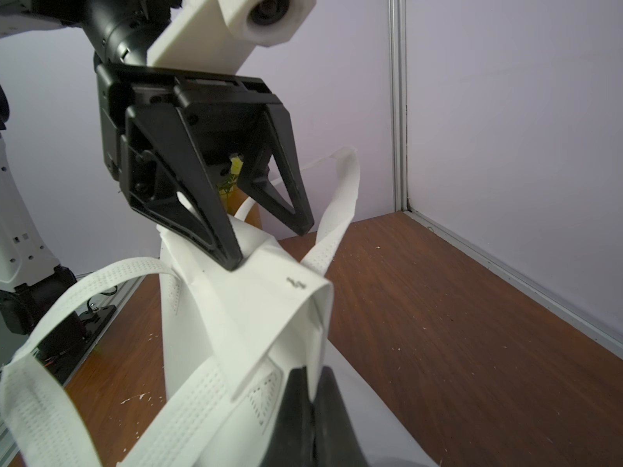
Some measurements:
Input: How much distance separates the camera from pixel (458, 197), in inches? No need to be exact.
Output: approximately 22 in
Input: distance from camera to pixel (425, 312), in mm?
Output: approximately 412 mm
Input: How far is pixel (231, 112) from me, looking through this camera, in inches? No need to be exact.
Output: approximately 6 in
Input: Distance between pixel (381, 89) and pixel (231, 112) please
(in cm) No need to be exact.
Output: approximately 62 cm
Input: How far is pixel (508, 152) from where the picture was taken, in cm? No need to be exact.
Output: approximately 44 cm
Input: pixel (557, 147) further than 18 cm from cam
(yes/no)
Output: yes
